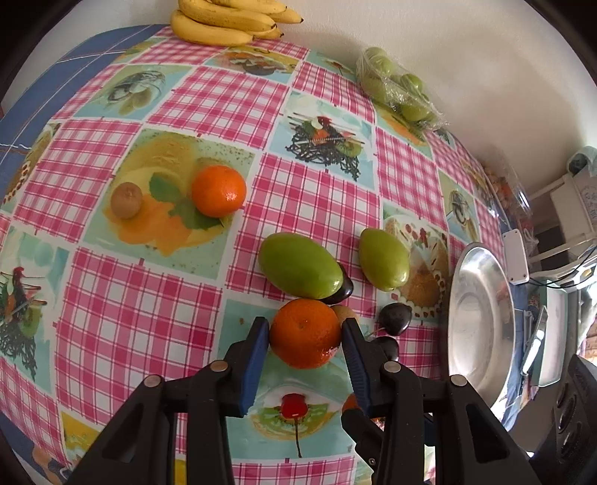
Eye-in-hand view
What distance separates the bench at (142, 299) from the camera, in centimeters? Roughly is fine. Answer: about 12 cm
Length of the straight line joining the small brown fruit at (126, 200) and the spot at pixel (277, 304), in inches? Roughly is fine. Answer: about 5 in
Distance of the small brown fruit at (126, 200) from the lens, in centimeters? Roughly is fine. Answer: about 11 cm
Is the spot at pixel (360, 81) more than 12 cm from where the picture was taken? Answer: yes
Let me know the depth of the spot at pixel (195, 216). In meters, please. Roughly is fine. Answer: about 0.15 m
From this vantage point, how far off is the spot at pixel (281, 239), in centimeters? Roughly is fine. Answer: about 13 cm
